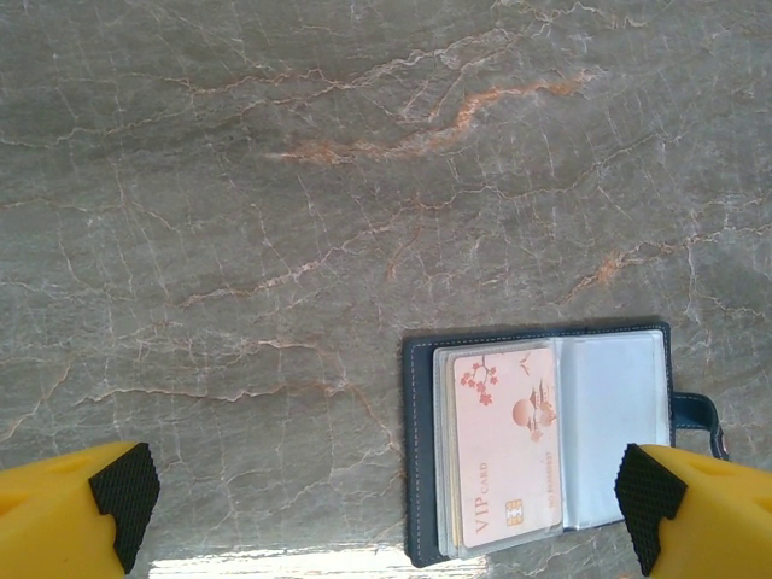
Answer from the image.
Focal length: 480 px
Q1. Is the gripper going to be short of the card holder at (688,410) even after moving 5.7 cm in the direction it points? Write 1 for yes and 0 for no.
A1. 1

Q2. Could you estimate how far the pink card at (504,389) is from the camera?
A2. 22.1 cm

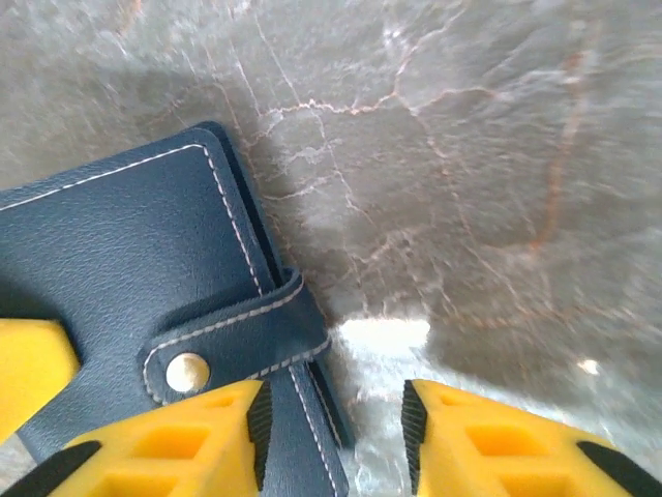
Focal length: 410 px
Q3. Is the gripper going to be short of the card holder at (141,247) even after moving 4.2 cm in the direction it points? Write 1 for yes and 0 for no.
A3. 0

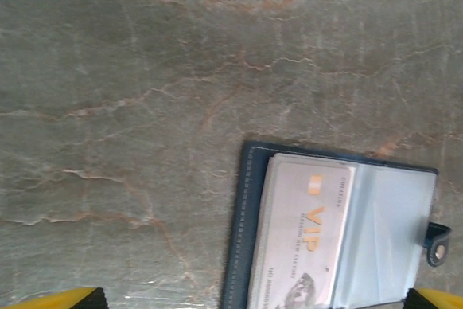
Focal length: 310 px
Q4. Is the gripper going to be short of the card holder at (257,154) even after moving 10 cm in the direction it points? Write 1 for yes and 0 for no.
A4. 0

